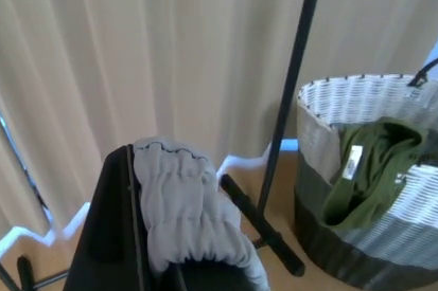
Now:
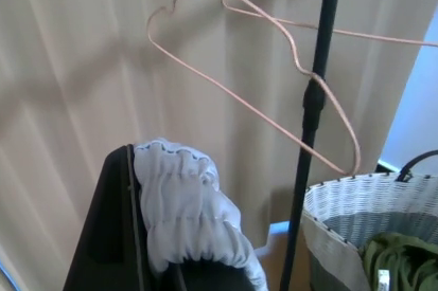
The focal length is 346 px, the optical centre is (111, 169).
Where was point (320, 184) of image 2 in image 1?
[325, 80]
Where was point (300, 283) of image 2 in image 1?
[289, 196]
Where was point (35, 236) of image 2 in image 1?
[29, 84]
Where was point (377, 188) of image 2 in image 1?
[386, 94]
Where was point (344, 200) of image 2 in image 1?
[348, 105]
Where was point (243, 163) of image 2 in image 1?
[251, 54]
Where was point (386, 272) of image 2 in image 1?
[359, 148]
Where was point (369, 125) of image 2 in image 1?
[406, 46]
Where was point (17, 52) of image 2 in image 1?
out of view
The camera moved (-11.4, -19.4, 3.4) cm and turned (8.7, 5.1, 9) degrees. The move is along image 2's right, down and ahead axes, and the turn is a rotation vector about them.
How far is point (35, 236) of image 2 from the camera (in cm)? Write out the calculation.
In image 1: (29, 84)
Lens distortion: small
With the camera's turn undone = (29, 84) rotated by (-8.7, -5.1, -9) degrees = (-10, 153)
Disparity in y = 153 - 236 = -83 px
Pixels from centre = 153 - 169 = -16 px
Depth = (focal length × move down - pixels from centre × move ahead) / disparity = (346 × (-19.4) - (-16) × 3.4) / (-83) = (-6712.4 - (-54.4)) / (-83) = -6658 / (-83) = 80.2 cm
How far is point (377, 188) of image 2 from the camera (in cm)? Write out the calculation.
In image 1: (386, 94)
Lens distortion: too large to triangulate
Depth ≈ 84.8 cm
